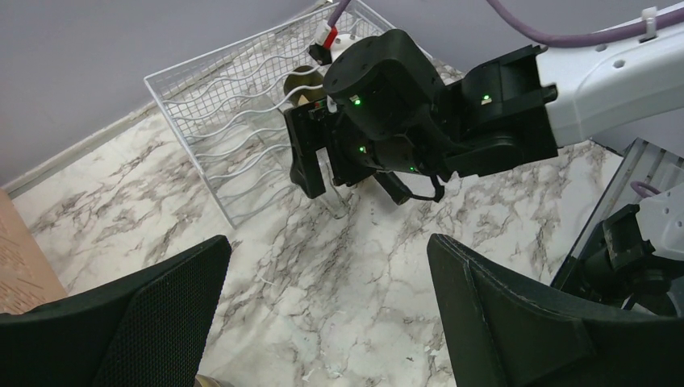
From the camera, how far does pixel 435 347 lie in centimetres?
44.7

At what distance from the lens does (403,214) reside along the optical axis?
547 millimetres

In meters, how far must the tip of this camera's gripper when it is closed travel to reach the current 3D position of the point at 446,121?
0.161

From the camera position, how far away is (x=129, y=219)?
0.533 meters

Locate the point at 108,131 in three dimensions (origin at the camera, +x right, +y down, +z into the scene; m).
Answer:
(-0.426, -0.120, 0.623)

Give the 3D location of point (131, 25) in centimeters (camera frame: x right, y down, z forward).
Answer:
(-35.2, -28.4, 56.9)

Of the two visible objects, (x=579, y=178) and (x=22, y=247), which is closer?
(x=22, y=247)

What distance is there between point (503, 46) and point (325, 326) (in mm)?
610

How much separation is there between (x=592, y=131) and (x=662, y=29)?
65 millimetres

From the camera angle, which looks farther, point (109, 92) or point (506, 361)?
point (109, 92)

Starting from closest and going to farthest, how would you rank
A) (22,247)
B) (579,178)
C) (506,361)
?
(506,361)
(22,247)
(579,178)

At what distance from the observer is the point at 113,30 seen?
0.554m

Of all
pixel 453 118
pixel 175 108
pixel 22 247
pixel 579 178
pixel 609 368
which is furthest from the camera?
pixel 175 108

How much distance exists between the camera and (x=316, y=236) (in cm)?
52.4

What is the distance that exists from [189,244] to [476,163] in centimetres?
42.5

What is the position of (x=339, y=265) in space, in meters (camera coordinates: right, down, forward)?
(-0.008, 0.097, 0.501)

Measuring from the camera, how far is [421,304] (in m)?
0.475

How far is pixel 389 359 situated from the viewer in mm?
439

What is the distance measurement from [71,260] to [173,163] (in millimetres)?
204

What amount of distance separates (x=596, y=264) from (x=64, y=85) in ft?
2.714

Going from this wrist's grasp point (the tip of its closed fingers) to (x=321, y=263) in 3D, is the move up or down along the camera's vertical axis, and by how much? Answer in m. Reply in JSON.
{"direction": "down", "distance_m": 0.075}

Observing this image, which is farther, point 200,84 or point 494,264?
point 200,84

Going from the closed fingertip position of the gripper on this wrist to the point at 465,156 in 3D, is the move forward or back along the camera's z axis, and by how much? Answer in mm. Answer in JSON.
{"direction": "forward", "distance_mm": 109}

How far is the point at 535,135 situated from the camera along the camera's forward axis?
241 mm

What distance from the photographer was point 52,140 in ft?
1.897

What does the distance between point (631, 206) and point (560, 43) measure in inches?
10.44

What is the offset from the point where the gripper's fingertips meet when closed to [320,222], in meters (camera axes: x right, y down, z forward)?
(-0.030, 0.020, 0.387)
